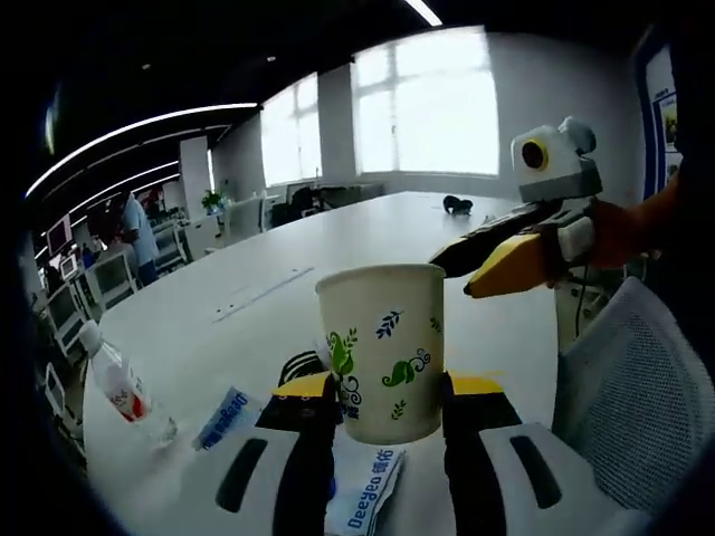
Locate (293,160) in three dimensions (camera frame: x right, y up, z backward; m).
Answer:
(-1.439, 1.899, -3.385)

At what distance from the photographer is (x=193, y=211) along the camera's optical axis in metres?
3.92

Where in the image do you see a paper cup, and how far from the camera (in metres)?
[381, 347], 0.092 metres

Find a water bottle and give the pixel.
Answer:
[124, 385]

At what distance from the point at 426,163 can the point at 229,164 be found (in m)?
4.92

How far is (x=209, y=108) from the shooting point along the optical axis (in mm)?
2434

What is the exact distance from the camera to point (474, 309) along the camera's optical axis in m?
0.39

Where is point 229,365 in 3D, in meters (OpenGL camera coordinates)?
(-0.234, -0.140, -0.293)

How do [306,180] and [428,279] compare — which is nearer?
[428,279]

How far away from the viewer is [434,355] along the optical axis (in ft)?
0.32

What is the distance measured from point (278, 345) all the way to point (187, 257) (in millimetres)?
2950

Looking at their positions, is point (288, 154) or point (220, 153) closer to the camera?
point (288, 154)

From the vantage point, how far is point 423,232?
82.5 cm

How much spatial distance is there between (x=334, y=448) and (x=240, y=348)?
0.24 meters

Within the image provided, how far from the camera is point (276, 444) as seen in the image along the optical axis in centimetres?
5.5

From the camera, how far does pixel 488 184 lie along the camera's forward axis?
2040 millimetres

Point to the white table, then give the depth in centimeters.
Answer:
(335, 251), 70.1 centimeters

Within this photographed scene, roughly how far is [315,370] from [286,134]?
4155 millimetres

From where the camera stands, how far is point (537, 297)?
1.324ft

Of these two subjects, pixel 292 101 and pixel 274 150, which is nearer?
pixel 292 101
